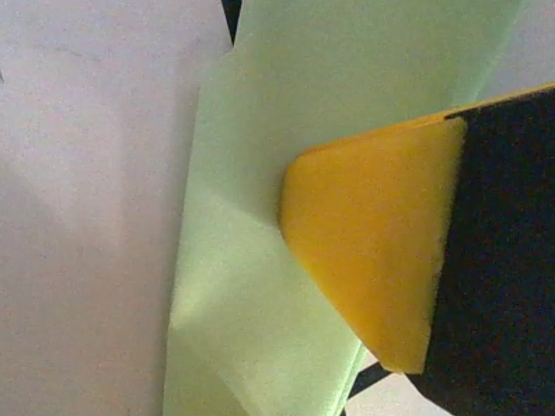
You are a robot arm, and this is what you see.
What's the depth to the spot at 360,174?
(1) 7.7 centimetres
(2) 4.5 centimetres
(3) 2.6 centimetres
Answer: 1
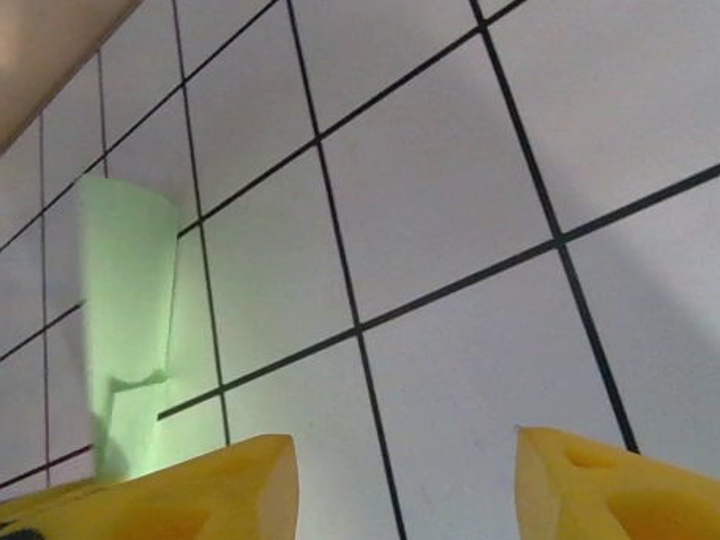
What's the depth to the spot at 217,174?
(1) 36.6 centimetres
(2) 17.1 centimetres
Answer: 1
